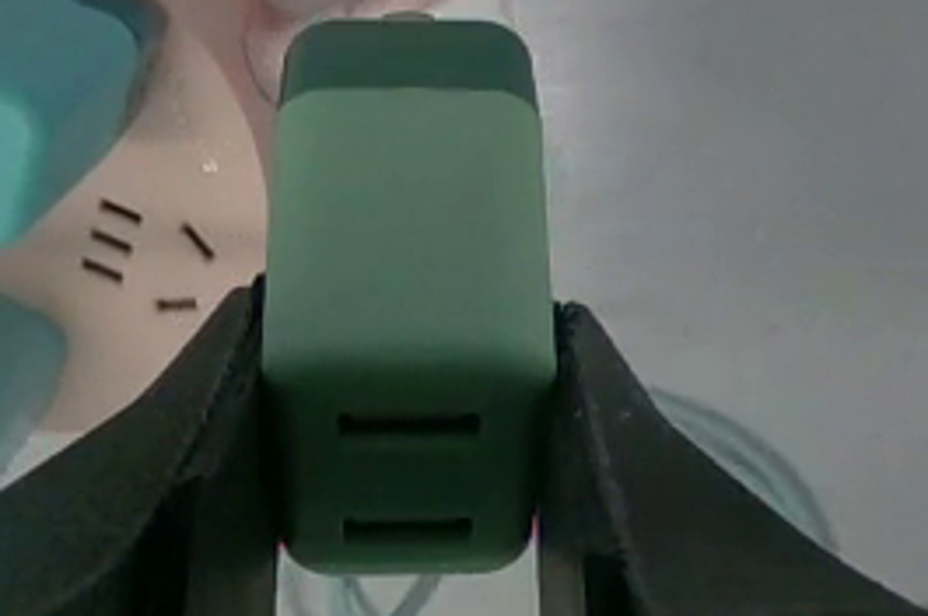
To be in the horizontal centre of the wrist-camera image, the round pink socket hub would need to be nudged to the right.
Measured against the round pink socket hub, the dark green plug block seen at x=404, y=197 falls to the right in the image.
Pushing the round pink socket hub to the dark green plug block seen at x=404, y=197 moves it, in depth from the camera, closer
